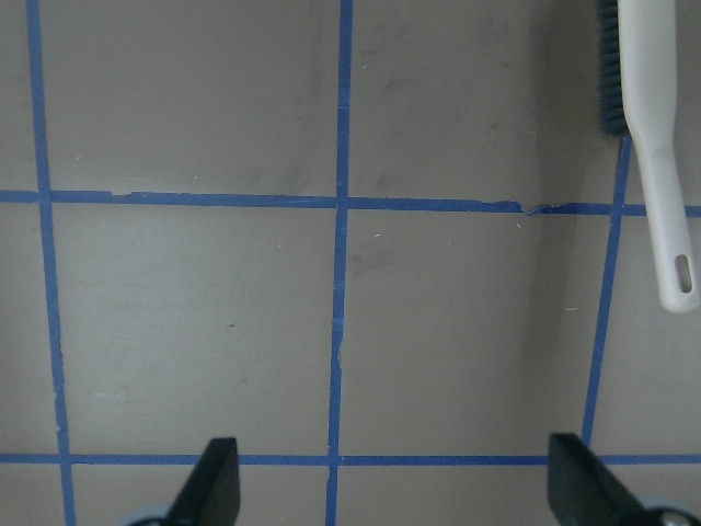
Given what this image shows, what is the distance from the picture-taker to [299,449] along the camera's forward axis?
47.0 cm

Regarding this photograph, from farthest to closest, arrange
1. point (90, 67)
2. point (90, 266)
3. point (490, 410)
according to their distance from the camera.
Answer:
point (490, 410) → point (90, 266) → point (90, 67)

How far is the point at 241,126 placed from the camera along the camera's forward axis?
0.412 m

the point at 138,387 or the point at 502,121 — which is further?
the point at 138,387

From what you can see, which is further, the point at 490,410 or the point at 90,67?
the point at 490,410

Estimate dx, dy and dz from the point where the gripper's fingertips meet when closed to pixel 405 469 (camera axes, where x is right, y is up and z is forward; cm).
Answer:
(3.5, -13.8, 31.9)

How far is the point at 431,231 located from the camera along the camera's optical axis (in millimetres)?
435

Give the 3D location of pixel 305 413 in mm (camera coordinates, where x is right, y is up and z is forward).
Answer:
(-47, -141, 463)

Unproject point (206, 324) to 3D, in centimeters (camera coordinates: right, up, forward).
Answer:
(-13.2, -5.7, 44.3)

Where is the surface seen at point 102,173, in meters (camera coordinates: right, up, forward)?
(-0.209, 0.071, 0.415)

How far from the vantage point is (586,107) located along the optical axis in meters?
0.419

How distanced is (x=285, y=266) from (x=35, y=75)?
0.248 metres

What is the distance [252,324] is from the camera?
445 millimetres

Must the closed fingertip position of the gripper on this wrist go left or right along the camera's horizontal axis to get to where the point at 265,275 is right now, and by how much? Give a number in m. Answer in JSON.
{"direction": "left", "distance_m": 0.090}

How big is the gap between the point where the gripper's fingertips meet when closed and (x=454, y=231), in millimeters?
298

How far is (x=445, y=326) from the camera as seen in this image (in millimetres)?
452

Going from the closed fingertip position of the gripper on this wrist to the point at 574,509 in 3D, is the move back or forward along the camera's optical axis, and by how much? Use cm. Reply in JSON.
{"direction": "back", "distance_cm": 3.3}

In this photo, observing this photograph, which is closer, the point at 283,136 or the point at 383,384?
the point at 283,136

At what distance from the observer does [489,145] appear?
1.386ft

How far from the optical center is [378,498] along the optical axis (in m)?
0.483

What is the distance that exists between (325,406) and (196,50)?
32.0 cm

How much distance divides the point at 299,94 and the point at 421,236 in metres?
0.154

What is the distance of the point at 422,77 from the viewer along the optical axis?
0.410 meters

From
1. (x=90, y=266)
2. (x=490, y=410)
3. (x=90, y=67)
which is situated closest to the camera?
(x=90, y=67)

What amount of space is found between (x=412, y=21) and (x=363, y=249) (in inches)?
7.37

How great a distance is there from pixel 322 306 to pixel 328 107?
6.59 inches

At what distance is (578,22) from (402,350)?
0.309 m
